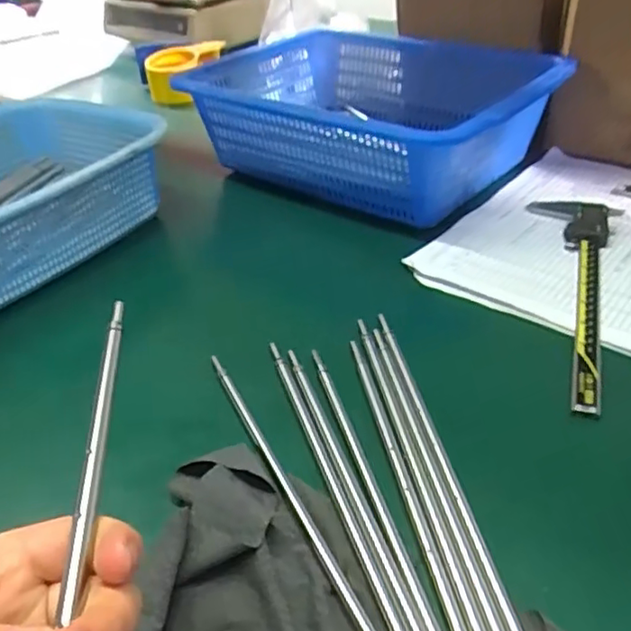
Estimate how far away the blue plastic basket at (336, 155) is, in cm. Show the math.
Edges: (170, 82), (540, 122)
True size ≈ 40.3 cm
Size in pixels = √((540 - 170)² + (122 - 82)²) = 372 px
Focal length ≈ 630 px
Distance = focal length · true size / size in pixels = 630 · 40.3 / 372 = 68.2 cm
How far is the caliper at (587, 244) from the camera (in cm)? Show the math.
Edges: (595, 202), (572, 412)
True size ≈ 16.3 cm
Size in pixels = √((595 - 572)² + (412 - 202)²) = 211 px
Distance = focal length · true size / size in pixels = 630 · 16.3 / 211 = 48.7 cm
